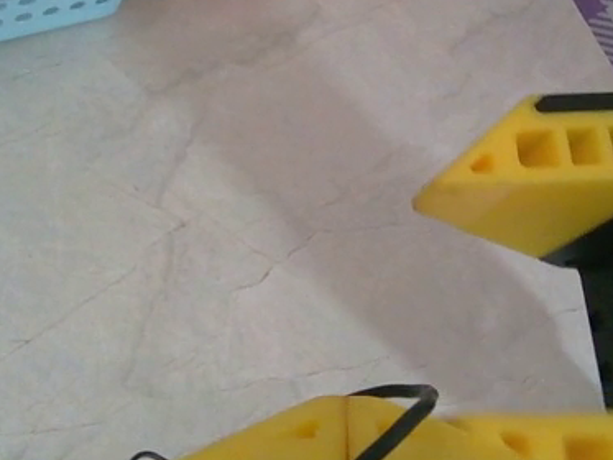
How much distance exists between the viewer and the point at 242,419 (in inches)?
13.23

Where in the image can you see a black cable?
(411,418)

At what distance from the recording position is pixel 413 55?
48.2 centimetres

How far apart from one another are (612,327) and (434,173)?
0.891ft

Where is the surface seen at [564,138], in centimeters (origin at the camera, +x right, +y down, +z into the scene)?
(6.3, -2.2, 15.2)

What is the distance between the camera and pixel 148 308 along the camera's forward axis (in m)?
0.33

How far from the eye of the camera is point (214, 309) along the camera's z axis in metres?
0.35

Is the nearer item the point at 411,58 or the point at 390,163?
the point at 390,163

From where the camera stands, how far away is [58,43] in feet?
1.17

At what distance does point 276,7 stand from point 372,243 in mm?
175

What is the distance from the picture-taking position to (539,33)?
57.1cm

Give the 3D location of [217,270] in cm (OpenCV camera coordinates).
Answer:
(-4.8, 2.1, 35.6)

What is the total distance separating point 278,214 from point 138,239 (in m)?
0.08

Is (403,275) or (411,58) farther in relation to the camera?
(411,58)

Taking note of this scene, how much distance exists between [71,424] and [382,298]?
18.6 centimetres

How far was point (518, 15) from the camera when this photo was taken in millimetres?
565

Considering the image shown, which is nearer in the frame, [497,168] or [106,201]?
[497,168]

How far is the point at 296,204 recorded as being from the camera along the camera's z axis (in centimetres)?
39.2
